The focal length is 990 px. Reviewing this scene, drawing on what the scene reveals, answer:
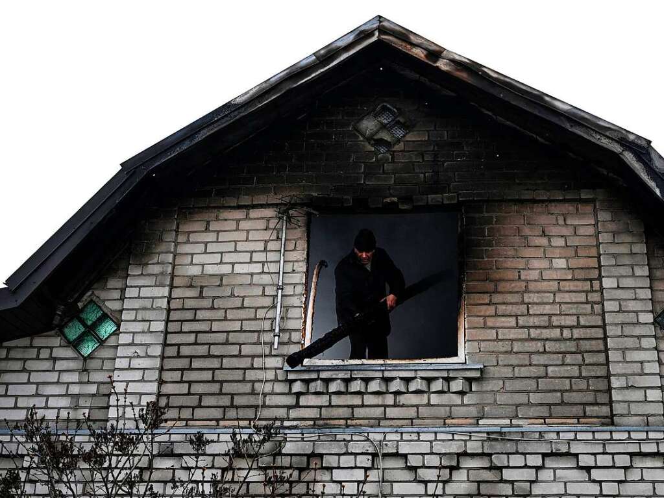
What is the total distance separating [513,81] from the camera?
27.8 ft

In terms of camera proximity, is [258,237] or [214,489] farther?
[258,237]

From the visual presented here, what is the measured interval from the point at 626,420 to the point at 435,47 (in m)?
3.54

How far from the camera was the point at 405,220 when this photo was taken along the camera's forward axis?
9000 mm

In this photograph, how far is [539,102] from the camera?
8.41 m

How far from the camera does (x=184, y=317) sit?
859 centimetres

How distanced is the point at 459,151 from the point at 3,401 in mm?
4567

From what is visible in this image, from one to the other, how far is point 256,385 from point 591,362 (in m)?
2.75

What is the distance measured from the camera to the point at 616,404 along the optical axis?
7.80m

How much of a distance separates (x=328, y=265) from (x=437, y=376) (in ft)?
5.30

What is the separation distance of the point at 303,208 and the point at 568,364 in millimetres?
2688

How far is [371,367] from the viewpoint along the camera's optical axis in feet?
26.7

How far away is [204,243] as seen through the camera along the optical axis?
8.91 metres

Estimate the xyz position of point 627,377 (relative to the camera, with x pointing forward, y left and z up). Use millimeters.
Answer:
(7880, -2366, -1027)

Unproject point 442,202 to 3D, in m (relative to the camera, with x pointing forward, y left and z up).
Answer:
(8.77, -0.98, 0.42)

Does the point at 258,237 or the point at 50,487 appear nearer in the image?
the point at 50,487

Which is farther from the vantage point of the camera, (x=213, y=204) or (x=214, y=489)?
(x=213, y=204)

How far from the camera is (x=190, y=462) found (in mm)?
7988

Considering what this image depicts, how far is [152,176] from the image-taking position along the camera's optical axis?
8.76m

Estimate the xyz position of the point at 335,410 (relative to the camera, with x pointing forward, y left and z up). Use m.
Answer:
(8.05, -0.03, -1.32)

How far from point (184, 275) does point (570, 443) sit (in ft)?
11.8
